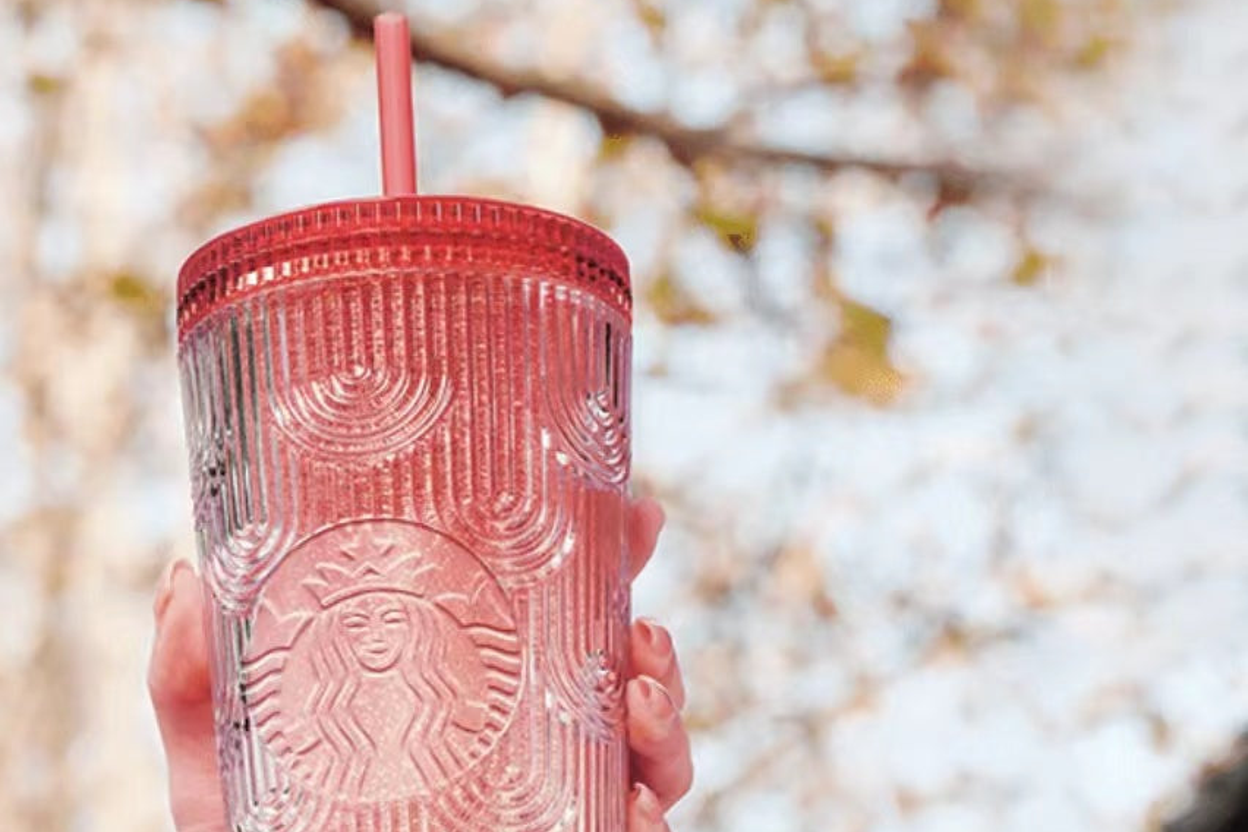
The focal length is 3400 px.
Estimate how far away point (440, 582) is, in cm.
67.3
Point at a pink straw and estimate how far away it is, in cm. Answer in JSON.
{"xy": [394, 101], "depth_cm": 70.7}
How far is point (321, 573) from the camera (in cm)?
67.9
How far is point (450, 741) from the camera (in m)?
0.674
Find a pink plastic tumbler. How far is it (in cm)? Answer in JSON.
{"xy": [426, 759], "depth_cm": 67.3}
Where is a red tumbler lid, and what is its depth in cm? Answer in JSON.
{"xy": [399, 249], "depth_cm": 67.0}
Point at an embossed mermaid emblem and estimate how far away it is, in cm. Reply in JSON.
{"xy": [383, 661], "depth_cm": 67.4}
